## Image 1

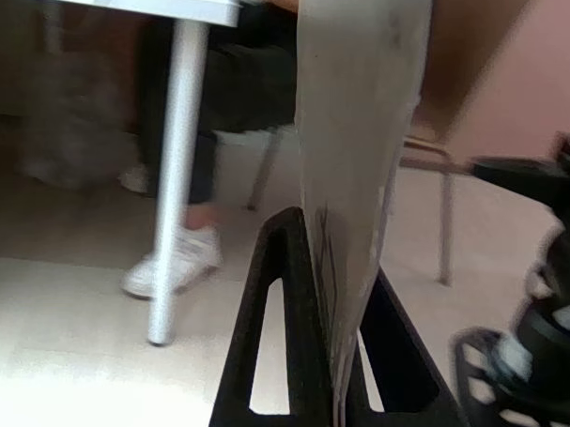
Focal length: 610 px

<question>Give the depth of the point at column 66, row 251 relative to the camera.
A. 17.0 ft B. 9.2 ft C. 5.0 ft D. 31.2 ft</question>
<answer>C.</answer>
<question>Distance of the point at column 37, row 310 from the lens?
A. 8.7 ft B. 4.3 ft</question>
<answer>B.</answer>
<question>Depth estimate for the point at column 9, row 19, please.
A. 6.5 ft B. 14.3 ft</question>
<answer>A.</answer>
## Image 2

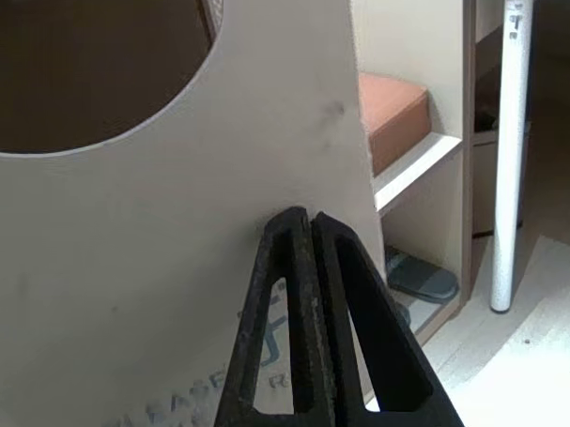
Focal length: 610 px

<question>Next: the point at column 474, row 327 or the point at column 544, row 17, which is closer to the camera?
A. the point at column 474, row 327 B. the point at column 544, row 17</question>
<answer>A.</answer>
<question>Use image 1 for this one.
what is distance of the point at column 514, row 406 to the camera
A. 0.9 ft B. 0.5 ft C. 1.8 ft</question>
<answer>C.</answer>
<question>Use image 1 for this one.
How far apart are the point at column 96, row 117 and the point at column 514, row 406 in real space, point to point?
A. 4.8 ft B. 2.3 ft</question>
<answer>A.</answer>
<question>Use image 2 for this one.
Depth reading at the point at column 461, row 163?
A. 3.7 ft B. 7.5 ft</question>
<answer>A.</answer>
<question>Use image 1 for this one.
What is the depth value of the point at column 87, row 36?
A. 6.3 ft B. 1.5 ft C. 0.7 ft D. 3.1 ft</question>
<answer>A.</answer>
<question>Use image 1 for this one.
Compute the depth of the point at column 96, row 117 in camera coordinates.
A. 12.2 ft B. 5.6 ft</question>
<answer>B.</answer>
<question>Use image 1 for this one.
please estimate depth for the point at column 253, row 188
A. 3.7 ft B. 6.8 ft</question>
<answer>B.</answer>
